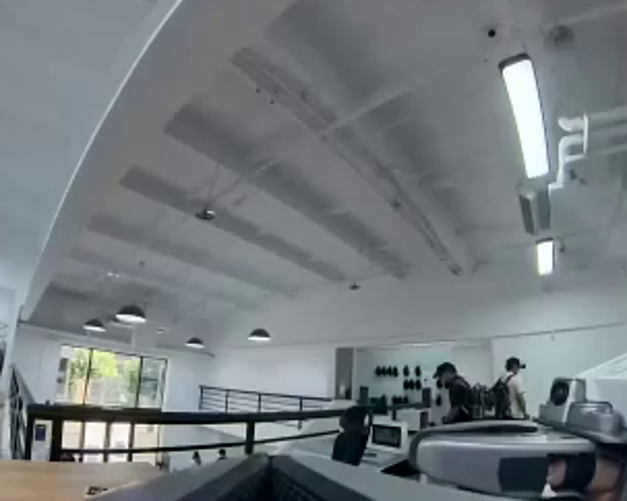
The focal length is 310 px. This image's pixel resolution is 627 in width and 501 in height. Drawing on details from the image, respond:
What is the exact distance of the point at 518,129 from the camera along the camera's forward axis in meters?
1.946

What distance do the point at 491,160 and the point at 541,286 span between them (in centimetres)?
298.4

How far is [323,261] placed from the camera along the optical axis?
20.758ft

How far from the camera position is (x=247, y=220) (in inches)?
193.09

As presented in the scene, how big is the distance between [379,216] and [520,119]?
2.745 m

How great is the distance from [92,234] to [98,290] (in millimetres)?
2064

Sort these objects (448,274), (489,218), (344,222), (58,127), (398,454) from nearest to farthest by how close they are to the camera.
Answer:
(398,454) → (58,127) → (489,218) → (344,222) → (448,274)

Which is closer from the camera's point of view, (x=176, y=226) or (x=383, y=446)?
(x=383, y=446)

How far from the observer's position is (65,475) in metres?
0.847

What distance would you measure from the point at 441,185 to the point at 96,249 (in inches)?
227.15

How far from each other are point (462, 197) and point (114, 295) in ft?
23.013

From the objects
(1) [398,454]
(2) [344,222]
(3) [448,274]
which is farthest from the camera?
(3) [448,274]

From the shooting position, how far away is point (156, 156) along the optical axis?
340.0cm

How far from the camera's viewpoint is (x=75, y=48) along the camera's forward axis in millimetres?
1947

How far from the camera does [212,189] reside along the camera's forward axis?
155.97 inches

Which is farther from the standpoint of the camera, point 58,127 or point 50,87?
point 58,127

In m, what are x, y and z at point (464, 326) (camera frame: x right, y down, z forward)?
(2.747, 1.280, 5.383)

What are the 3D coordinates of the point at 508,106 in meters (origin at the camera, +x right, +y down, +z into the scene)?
(1.633, -1.230, 2.435)

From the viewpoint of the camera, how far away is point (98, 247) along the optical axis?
5.037 metres

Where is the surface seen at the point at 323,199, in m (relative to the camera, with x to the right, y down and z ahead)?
(0.143, -0.678, 4.243)

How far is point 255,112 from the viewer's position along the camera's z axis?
9.358ft

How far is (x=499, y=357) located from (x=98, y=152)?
19.534 feet

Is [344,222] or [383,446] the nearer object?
[383,446]
